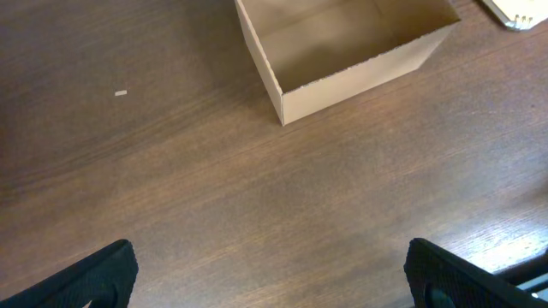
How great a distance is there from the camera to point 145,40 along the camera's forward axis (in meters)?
0.40

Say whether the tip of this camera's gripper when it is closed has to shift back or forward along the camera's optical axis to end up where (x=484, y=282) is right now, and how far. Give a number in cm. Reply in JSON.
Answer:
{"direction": "back", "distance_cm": 3.1}

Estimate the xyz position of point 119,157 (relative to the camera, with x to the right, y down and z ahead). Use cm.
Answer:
(-20.8, 0.4, 36.8)

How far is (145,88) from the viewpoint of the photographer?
0.38m

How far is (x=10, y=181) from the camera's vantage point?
1.219 ft

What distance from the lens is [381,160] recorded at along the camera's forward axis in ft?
1.15

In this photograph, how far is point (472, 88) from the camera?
0.36 metres

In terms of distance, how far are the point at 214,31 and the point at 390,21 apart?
0.794ft

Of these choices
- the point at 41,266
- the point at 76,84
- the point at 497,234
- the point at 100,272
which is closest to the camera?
the point at 100,272

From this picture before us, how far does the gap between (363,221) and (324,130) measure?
12.2cm

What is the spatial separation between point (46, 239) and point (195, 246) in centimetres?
19.8

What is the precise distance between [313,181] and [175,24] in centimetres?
29.7

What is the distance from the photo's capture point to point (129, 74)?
388mm

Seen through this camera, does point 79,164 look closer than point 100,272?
No

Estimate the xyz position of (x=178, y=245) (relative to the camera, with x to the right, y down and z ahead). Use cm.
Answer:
(-12.1, 11.4, 34.6)

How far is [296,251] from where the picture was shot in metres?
0.34

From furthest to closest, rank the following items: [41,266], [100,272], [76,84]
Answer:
1. [76,84]
2. [41,266]
3. [100,272]

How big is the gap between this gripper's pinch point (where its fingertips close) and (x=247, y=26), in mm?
263

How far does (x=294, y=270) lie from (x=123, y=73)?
0.35 metres

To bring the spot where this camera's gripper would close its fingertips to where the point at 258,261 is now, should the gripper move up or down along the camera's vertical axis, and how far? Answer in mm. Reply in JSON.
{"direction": "down", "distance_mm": 96}

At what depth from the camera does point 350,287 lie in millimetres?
327

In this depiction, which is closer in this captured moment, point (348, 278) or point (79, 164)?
point (348, 278)

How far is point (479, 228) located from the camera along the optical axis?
330 millimetres

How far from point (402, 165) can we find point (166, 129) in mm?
309

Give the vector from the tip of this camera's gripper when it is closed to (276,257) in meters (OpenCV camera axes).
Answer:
(0.002, 0.091, 0.242)

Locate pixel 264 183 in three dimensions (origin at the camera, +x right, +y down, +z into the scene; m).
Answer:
(-0.014, 0.036, 0.353)

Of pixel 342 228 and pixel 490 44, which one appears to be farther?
pixel 490 44
